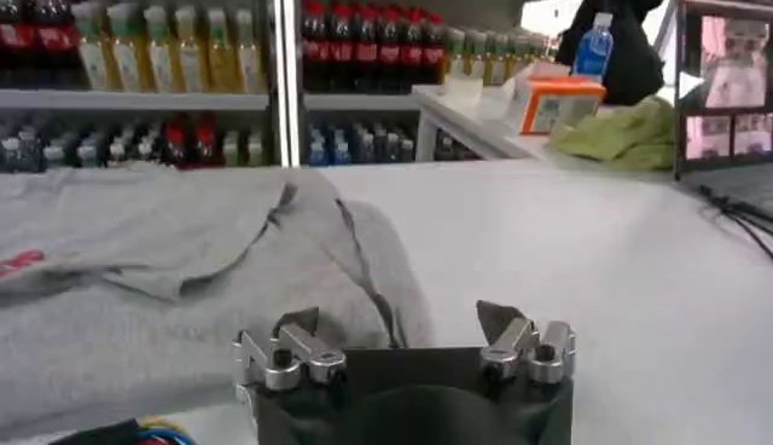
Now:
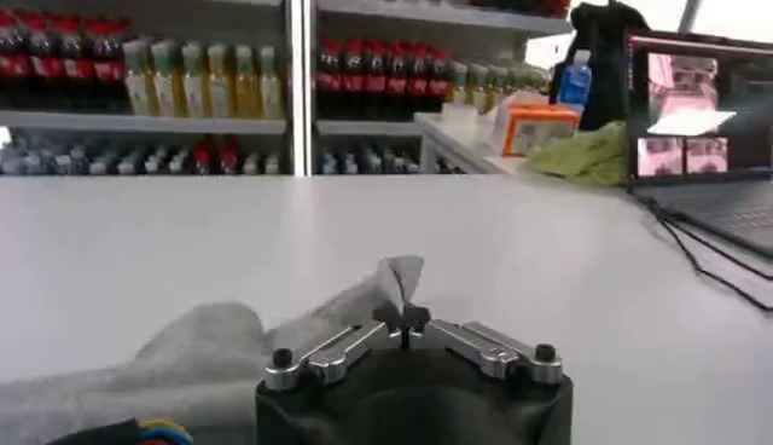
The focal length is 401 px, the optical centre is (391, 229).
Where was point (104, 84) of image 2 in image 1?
[52, 53]
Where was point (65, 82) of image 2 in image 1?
[6, 52]
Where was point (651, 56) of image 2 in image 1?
[705, 20]
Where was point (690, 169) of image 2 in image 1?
[736, 149]
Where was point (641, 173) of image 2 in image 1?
[690, 155]
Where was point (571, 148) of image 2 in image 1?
[607, 127]
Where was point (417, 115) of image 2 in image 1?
[416, 88]
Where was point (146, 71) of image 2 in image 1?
[103, 39]
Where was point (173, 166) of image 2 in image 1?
[142, 148]
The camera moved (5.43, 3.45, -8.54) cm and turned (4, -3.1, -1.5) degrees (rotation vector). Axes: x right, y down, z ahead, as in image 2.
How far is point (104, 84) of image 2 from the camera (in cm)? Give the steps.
In image 1: (52, 53)
Lens distortion: small
Without the rotation = (52, 53) rotated by (-4, 3.1, 1.5) degrees = (100, 84)
Disparity in x = 100 − 104 = -4 px, too small to triangulate
Depth by eye ≈ 111.4 cm
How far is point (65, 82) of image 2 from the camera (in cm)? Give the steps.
In image 1: (6, 52)
Lens distortion: small
Without the rotation = (6, 52) rotated by (-4, 3.1, 1.5) degrees = (59, 83)
Disparity in x = 59 − 65 = -6 px, too small to triangulate
Depth by eye ≈ 109.0 cm
